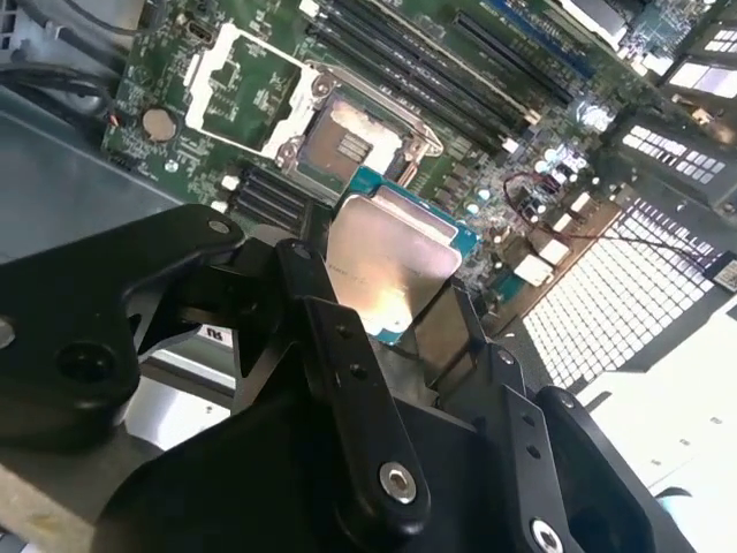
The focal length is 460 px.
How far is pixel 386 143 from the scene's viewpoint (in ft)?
0.977

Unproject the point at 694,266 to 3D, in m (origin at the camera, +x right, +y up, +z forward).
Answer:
(0.162, 0.004, 0.223)

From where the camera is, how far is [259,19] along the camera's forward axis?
0.860 ft

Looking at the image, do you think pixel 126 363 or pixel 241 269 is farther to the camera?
pixel 241 269

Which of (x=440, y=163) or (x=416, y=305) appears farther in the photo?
(x=440, y=163)

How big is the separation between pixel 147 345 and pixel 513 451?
7.2cm

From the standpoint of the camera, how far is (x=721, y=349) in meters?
0.429

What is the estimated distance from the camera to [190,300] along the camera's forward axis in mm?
98

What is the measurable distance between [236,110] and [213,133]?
0.022 m

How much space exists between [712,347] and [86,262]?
1.699ft

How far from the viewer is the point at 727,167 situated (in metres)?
0.215

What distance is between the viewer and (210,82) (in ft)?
0.913

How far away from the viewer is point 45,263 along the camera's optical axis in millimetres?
72

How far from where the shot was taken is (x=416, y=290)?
0.487ft

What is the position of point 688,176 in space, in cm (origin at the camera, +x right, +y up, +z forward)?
(16.5, 5.1, 23.2)

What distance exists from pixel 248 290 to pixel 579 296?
0.247 metres

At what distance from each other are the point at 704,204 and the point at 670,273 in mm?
38

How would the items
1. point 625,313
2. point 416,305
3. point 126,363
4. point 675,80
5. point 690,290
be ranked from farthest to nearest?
point 675,80 > point 625,313 > point 690,290 > point 416,305 > point 126,363

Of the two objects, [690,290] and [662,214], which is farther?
[662,214]

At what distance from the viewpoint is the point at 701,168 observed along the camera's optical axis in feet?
0.744

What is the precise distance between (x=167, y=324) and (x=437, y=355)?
0.249 ft

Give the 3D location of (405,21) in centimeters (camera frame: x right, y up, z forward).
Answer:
(2.2, 14.8, 26.3)

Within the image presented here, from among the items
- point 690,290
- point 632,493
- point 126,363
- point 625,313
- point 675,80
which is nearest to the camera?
point 126,363
